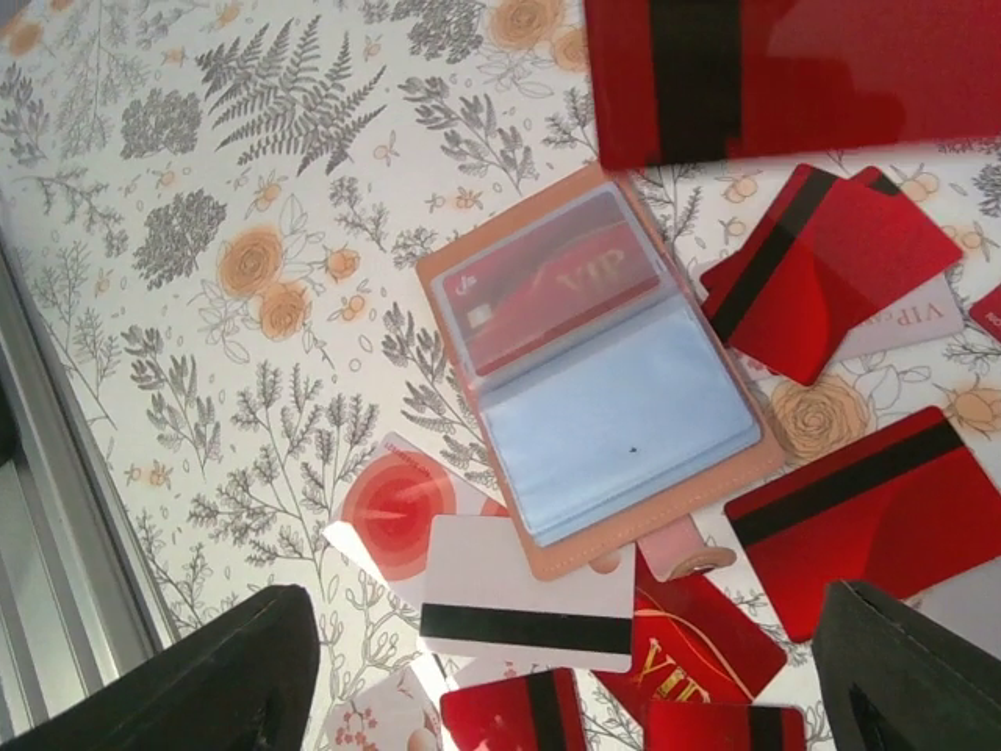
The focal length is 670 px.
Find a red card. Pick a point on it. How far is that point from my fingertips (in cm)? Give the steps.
Where the fingertips would meet: at (573, 620), depth ≈ 9.5 cm
Red card: at (890, 517), depth ≈ 23.3 cm
Ahead = object depth - fingertip depth = 23.3 - 9.5 = 13.8 cm
Right of the fingertips ≈ 11.4 cm
Down from the fingertips ≈ 1.3 cm
Straight-line distance = √(ahead² + right² + down²) = √(13.8² + 11.4² + 1.3²) = 17.9 cm
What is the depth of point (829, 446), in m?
0.247
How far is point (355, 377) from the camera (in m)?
0.314
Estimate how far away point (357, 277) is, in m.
0.332
